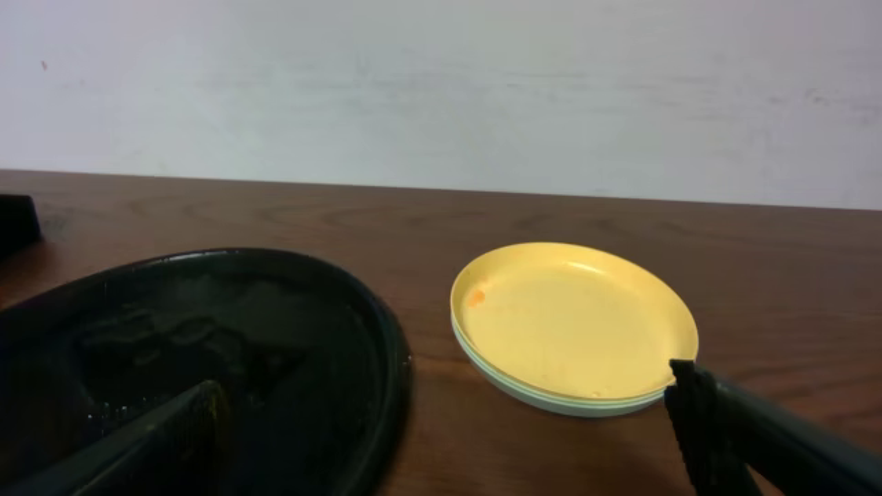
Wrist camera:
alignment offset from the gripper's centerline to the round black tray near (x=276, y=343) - left by 13 centimeters, down by 15 centimeters
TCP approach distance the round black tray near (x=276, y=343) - 22 centimeters
